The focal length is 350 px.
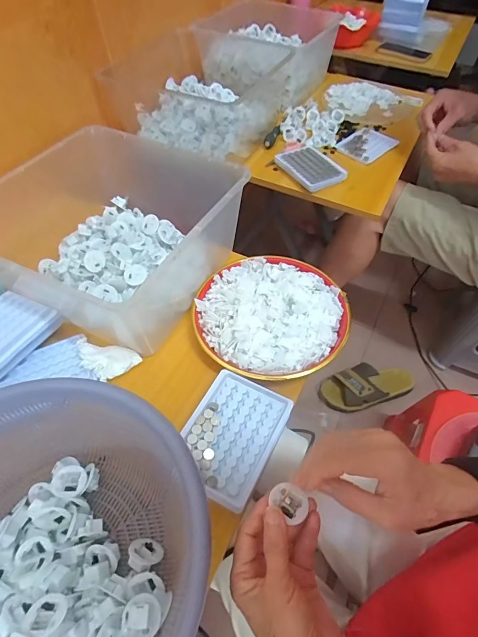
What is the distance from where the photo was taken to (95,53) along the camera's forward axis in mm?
697

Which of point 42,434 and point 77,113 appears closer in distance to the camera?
point 42,434

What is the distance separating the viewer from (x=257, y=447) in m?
0.378

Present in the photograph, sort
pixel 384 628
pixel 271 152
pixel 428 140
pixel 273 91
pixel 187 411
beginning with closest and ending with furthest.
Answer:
pixel 384 628, pixel 187 411, pixel 428 140, pixel 271 152, pixel 273 91

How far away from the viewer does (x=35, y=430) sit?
364mm

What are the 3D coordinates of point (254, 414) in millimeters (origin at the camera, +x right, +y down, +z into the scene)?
(19, 112, 403)

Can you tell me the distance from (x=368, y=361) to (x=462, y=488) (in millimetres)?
811

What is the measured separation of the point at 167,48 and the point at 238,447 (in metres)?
0.881

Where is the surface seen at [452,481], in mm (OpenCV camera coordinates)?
(178, 136, 277)

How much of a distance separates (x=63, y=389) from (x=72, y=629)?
0.197m

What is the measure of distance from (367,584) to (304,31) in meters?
1.232

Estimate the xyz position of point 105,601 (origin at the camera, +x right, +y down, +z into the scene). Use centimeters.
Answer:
(-11.2, 24.0, 29.1)

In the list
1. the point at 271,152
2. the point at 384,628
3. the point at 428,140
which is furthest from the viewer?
the point at 271,152

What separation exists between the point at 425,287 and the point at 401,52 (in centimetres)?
69.1

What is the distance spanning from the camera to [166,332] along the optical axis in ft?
1.661

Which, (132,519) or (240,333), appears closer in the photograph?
(132,519)

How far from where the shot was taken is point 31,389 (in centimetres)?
33.9

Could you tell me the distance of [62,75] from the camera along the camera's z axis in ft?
2.192

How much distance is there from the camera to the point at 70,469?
37.1 cm

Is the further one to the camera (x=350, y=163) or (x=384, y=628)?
(x=350, y=163)

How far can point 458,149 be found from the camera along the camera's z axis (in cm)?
66.2

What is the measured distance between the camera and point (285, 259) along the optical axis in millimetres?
564

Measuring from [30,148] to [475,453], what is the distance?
0.941 metres
